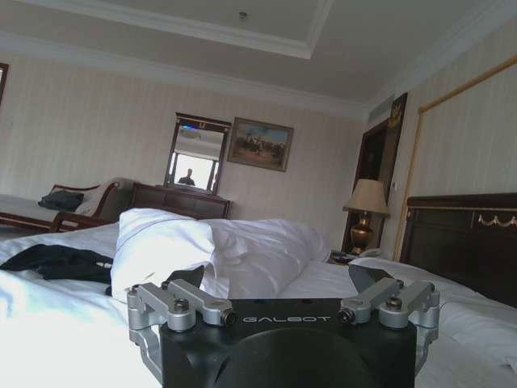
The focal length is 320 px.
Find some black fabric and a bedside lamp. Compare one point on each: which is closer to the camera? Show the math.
Black fabric: at (63, 201), depth ≈ 364.6 cm
Bedside lamp: at (367, 200), depth ≈ 289.4 cm
Comparison: 289.4 < 364.6
Closer: bedside lamp
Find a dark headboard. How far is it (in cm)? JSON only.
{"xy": [456, 240], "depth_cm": 190.2}
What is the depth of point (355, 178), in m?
4.219
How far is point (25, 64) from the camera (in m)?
4.216
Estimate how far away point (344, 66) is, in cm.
335.4
